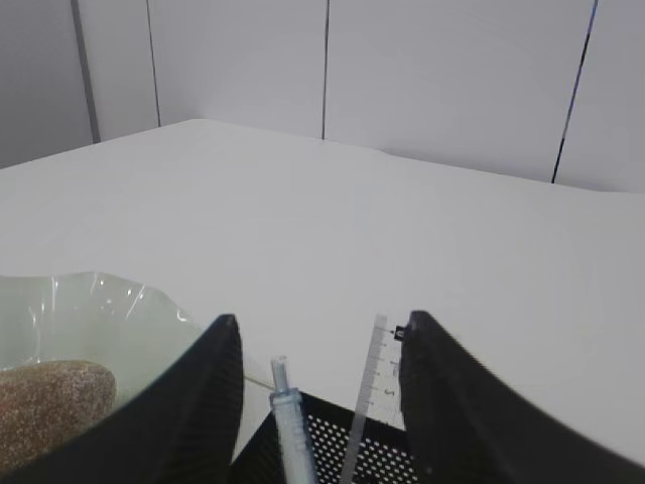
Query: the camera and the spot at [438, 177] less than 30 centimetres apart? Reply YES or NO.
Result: NO
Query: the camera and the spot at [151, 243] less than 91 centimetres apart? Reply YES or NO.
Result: YES
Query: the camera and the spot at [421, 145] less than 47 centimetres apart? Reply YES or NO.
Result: NO
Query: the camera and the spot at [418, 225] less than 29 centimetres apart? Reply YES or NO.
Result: NO
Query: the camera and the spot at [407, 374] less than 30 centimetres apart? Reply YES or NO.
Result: YES
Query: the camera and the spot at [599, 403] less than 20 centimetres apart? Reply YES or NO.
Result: NO
